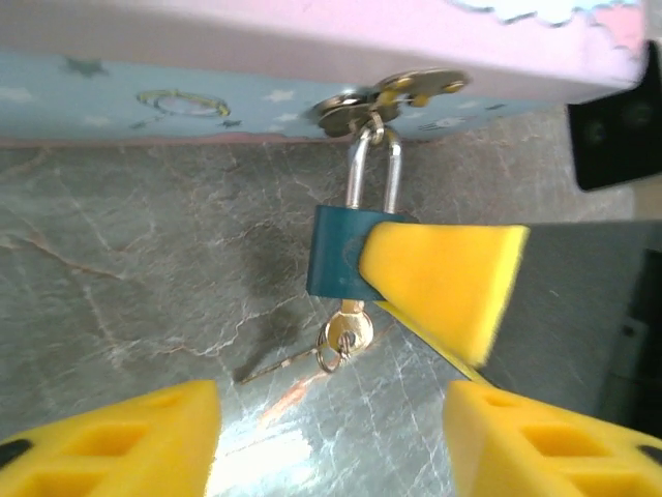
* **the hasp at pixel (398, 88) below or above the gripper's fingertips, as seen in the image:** above
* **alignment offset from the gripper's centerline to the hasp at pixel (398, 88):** 14 mm to the right and 65 mm up
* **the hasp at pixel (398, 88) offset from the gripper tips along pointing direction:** 22 mm
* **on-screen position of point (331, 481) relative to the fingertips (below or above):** below
